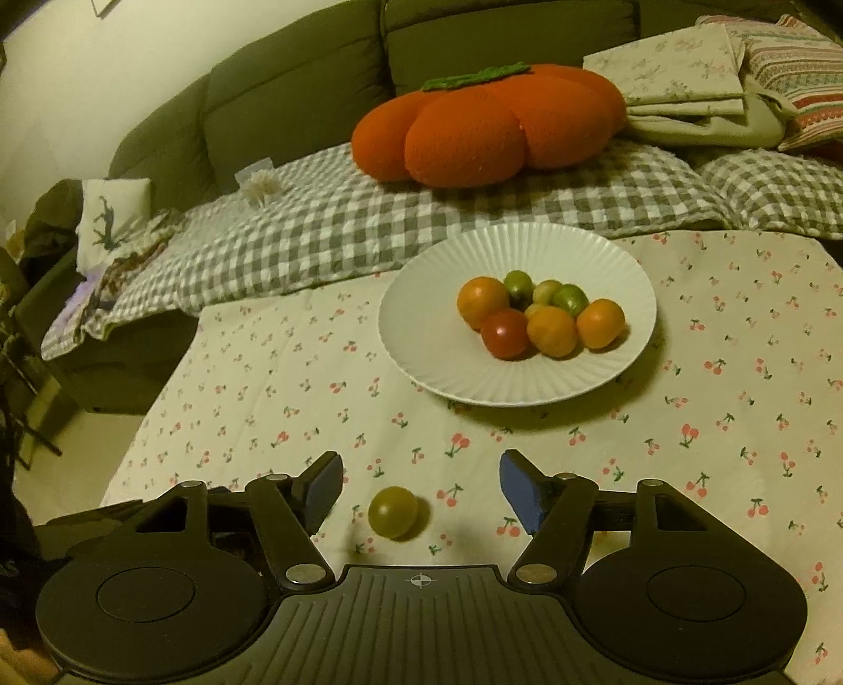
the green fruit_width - 3 cm
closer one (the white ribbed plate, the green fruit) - the green fruit
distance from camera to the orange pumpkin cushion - 33 cm
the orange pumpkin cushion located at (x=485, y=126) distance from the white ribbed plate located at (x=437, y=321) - 20 cm
